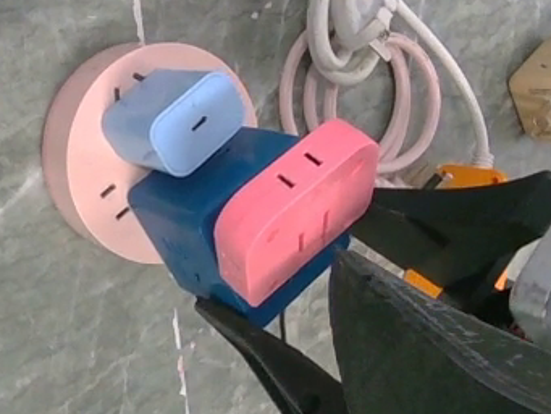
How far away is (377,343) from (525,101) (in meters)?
0.433

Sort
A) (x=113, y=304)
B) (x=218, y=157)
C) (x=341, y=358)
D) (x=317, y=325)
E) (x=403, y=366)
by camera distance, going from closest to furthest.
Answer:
(x=403, y=366)
(x=341, y=358)
(x=218, y=157)
(x=113, y=304)
(x=317, y=325)

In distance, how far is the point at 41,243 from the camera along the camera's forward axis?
0.308 metres

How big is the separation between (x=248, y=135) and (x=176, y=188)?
0.120 feet

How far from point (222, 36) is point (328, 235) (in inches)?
5.52

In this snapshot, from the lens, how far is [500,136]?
1.710ft

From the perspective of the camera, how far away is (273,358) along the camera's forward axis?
26.1 centimetres

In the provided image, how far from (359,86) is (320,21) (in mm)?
68

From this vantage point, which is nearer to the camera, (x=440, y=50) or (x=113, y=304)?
(x=113, y=304)

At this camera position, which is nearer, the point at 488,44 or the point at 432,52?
the point at 432,52

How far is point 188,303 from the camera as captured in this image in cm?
36.7

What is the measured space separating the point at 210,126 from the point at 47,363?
14.1cm

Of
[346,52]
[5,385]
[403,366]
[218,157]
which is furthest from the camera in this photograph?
[346,52]

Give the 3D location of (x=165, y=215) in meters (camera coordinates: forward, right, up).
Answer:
(0.279, -0.045, -0.004)

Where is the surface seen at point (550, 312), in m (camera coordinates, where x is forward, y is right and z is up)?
(0.169, 0.060, -0.023)

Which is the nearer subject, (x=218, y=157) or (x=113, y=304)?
(x=218, y=157)

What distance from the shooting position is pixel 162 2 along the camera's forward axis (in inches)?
13.00

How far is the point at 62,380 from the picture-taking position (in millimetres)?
326

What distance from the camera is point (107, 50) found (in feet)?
1.016

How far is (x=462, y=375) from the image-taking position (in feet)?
0.294

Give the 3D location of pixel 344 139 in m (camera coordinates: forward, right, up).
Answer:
(0.253, 0.023, 0.024)

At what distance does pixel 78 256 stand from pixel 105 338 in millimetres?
46

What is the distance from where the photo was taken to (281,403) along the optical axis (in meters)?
0.280
